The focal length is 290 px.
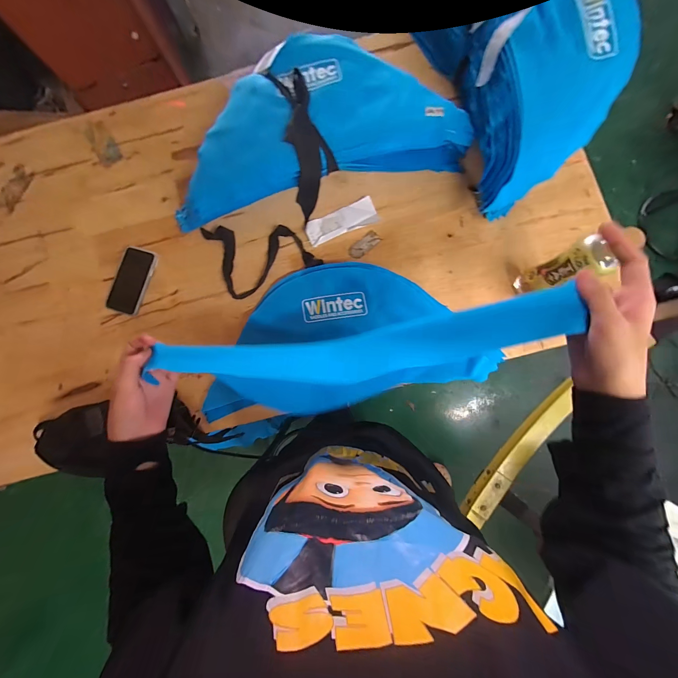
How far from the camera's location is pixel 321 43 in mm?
569

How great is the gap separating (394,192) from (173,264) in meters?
0.505

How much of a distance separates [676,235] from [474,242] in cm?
147.7

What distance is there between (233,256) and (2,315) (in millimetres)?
518

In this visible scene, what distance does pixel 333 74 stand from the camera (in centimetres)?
55.6

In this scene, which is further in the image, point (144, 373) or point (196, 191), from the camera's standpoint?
point (196, 191)

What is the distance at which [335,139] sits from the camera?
56.4 cm

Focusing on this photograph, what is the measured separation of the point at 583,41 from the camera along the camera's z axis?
46.5 cm

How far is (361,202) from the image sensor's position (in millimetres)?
623

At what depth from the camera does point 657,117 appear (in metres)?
1.402

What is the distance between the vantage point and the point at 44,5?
39.84 inches

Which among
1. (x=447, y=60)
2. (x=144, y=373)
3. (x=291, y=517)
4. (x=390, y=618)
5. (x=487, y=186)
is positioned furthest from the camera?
(x=447, y=60)

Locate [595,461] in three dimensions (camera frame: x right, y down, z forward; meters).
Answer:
(0.252, 0.120, 0.281)

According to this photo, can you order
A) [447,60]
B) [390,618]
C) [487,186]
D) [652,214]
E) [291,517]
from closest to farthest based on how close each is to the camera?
1. [390,618]
2. [291,517]
3. [487,186]
4. [447,60]
5. [652,214]

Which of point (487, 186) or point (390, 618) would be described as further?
point (487, 186)

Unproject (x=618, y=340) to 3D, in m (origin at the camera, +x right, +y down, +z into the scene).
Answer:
(0.248, 0.001, 0.254)

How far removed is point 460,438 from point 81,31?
2.291m

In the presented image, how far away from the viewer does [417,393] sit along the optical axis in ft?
4.464

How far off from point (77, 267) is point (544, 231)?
1.008 metres

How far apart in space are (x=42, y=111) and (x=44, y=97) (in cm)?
6.5

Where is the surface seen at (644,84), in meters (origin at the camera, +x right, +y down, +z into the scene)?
(1.467, -1.222, 1.375)

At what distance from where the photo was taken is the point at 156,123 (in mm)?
679

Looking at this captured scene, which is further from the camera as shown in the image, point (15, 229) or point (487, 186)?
point (15, 229)
